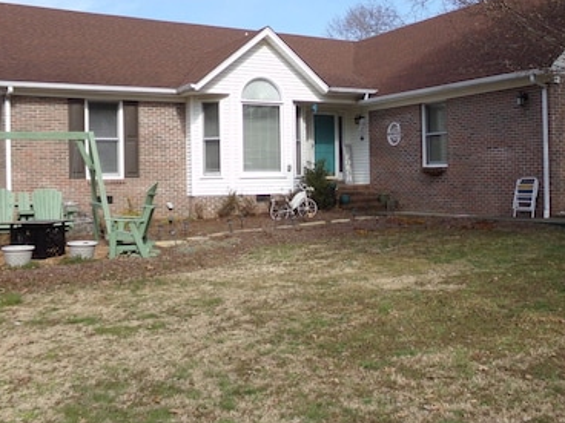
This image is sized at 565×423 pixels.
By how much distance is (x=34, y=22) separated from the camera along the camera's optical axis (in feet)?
56.0

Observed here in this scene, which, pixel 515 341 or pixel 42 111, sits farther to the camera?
pixel 42 111

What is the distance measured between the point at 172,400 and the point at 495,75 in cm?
1127

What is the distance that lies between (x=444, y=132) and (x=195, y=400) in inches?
493

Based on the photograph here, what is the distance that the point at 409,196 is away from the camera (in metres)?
16.6

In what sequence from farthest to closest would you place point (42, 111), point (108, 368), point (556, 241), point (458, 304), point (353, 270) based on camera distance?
1. point (42, 111)
2. point (556, 241)
3. point (353, 270)
4. point (458, 304)
5. point (108, 368)

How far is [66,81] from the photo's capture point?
563 inches

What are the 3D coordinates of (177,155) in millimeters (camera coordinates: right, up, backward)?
(-2486, 1356, -15949)

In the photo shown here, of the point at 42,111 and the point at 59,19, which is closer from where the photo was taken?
the point at 42,111

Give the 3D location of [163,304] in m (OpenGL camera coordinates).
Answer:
(-1.17, -0.92, -6.77)

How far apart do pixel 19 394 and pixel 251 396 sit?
1.49 m

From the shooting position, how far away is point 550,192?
12846mm

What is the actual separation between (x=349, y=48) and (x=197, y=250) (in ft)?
44.2

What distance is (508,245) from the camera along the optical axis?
952cm

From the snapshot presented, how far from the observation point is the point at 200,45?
1838 centimetres

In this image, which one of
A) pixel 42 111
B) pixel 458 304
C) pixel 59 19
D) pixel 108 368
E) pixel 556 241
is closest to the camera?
pixel 108 368

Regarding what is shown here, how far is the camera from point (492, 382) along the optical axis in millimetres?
4166

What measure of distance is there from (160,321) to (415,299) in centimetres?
241

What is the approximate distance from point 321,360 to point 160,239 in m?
7.79

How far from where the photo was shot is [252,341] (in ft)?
17.4

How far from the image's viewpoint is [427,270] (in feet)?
26.1

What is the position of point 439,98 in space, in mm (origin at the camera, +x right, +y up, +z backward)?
(3786, 2715, -15329)
